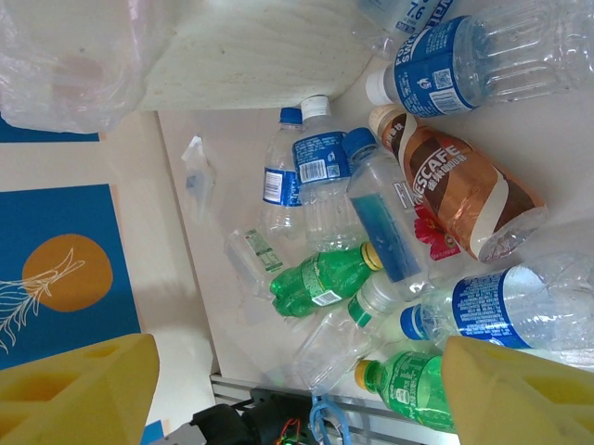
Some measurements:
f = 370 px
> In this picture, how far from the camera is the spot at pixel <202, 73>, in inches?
10.2 inches.
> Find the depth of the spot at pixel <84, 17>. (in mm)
185 millimetres.
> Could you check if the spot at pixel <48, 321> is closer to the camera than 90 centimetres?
Yes.
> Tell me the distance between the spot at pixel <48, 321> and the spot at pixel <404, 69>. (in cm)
78.2 centimetres.
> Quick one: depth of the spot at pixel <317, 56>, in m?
0.307 metres.
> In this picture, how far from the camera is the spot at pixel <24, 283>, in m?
0.706 metres.
